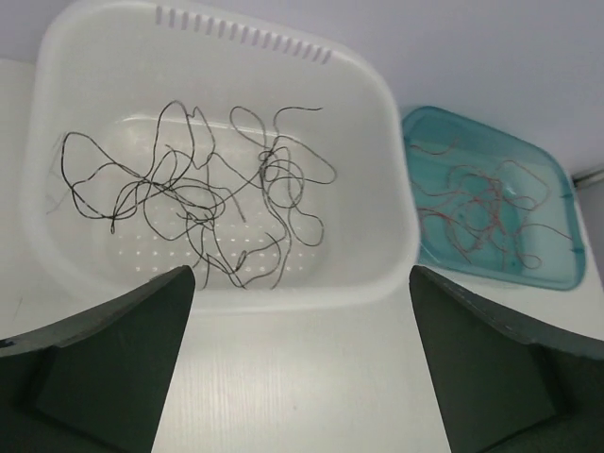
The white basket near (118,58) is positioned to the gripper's left.
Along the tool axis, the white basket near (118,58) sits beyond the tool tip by 28cm.
